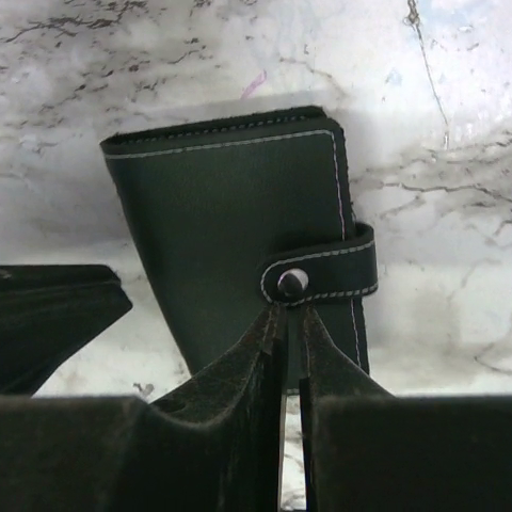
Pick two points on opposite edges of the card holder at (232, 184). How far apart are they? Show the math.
Actual size ≈ 8.1 cm
Edge pixels: (145, 267), (372, 233)
Size in the image = √((372 - 145)² + (267 - 233)²) = 230 px
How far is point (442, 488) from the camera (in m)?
0.030
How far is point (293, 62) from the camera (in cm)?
13.6
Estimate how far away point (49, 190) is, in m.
0.169
